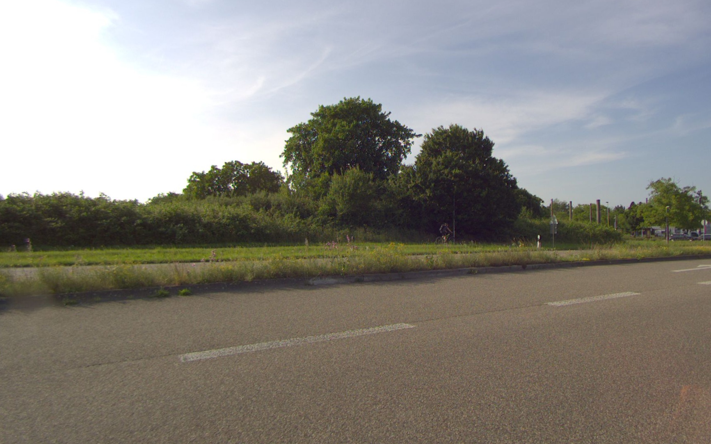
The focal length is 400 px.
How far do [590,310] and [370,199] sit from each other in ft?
100

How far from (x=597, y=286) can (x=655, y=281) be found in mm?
1977

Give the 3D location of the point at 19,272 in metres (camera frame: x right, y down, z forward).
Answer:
(-5.80, 0.83, 7.26)

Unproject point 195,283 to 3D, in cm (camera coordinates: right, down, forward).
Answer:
(-311, 115, 800)

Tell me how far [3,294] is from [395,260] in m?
7.55

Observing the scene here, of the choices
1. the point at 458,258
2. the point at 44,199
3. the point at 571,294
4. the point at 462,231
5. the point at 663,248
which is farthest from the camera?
the point at 462,231

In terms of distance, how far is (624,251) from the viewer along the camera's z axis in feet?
50.7

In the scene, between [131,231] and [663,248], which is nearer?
[663,248]

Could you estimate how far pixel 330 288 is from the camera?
8141 millimetres

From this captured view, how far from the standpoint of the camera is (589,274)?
10.5m

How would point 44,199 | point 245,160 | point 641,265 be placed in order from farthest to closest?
point 245,160 > point 44,199 > point 641,265

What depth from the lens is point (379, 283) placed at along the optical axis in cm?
882

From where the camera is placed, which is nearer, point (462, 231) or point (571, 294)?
point (571, 294)

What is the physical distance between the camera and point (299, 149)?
47.7m

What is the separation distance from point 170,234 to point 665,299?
2454 centimetres

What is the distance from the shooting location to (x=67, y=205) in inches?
936

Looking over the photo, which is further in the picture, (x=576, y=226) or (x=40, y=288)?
(x=576, y=226)

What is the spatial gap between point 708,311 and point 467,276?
4679mm

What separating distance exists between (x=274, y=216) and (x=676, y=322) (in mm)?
26753

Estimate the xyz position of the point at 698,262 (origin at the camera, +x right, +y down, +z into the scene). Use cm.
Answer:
(1206, 139, 1369)

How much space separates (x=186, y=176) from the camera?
58474 mm

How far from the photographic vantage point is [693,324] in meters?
5.60

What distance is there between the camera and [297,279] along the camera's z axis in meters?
8.90
